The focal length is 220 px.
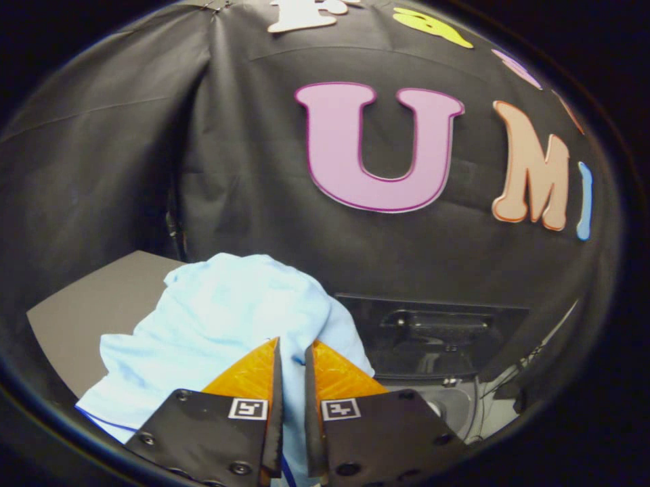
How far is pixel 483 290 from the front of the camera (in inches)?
17.08

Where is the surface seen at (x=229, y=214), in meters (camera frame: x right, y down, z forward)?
(-0.228, -0.084, 0.495)

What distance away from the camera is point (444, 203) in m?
0.377

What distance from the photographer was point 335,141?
0.380 m

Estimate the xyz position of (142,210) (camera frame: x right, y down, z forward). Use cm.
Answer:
(-38.3, -8.7, 35.0)

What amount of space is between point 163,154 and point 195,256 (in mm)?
317

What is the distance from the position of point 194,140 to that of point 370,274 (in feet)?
1.810

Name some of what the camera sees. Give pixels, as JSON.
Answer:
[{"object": "counter", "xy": [93, 304]}]

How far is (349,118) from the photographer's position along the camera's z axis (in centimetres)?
34.8

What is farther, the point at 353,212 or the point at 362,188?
the point at 353,212

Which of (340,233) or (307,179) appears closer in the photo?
(307,179)

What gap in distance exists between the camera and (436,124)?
0.302 meters

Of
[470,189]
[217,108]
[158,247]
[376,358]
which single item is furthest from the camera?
[158,247]

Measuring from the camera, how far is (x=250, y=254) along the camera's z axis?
1.819ft

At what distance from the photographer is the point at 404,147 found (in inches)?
13.77

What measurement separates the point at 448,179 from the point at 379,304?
0.940 feet

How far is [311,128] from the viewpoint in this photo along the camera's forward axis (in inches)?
14.92

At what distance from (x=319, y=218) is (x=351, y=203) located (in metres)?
0.079
